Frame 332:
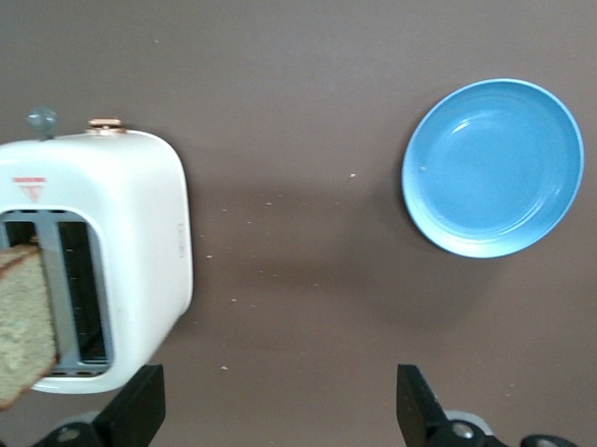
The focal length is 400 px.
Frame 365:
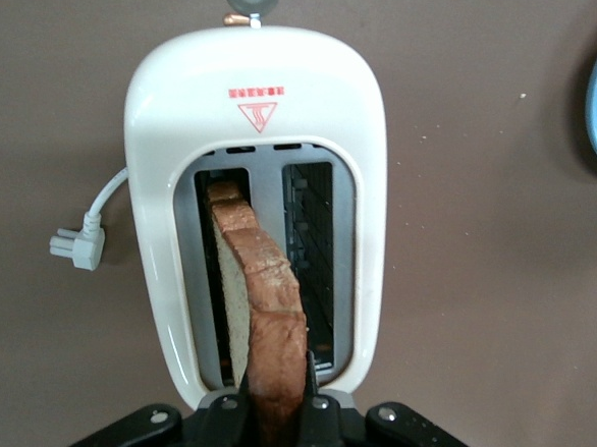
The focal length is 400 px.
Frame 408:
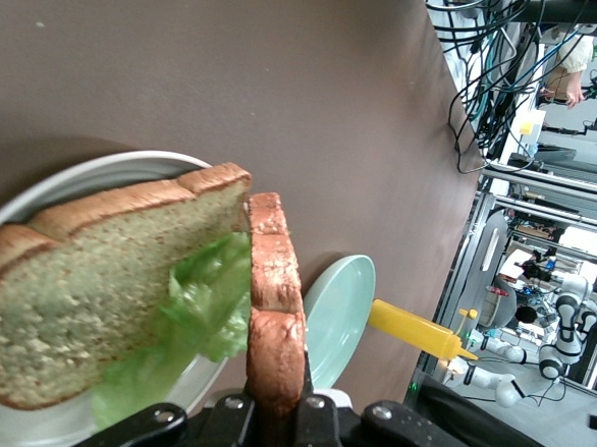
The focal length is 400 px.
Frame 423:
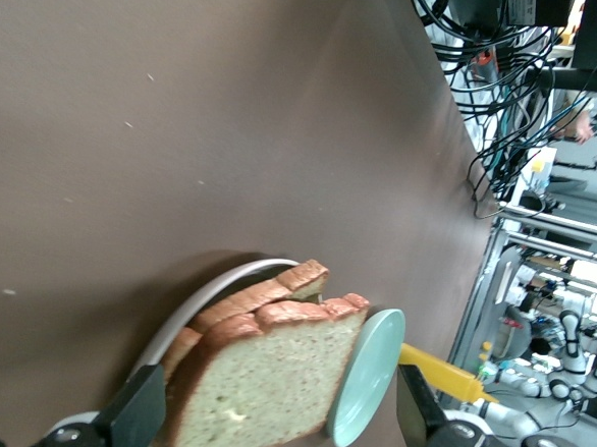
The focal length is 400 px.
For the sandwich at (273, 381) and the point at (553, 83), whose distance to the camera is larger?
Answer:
Of the sandwich at (273, 381) and the point at (553, 83), the one sitting further away is the point at (553, 83).
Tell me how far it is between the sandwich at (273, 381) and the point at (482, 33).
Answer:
A string stretched from the sandwich at (273, 381) to the point at (482, 33) would measure 19.2 inches.
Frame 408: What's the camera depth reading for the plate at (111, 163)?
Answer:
The plate at (111, 163) lies at roughly 7.3 inches from the camera.
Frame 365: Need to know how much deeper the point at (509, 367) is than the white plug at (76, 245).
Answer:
Relative to the camera, the point at (509, 367) is deeper than the white plug at (76, 245) by 6.8 inches.
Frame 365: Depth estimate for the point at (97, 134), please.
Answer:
Along the camera's viewing axis, the point at (97, 134) is 12.5 inches out.
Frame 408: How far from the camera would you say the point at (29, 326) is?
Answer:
The point at (29, 326) appears at a camera distance of 6.6 inches.
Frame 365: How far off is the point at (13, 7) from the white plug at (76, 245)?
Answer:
The actual distance between the white plug at (76, 245) and the point at (13, 7) is close to 6.9 inches.
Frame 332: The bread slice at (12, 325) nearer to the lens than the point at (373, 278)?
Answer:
yes
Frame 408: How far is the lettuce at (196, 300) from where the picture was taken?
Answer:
The distance between the lens and the lettuce at (196, 300) is 9.2 inches.
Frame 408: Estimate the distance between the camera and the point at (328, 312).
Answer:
The range from the camera to the point at (328, 312) is 20.2 inches.
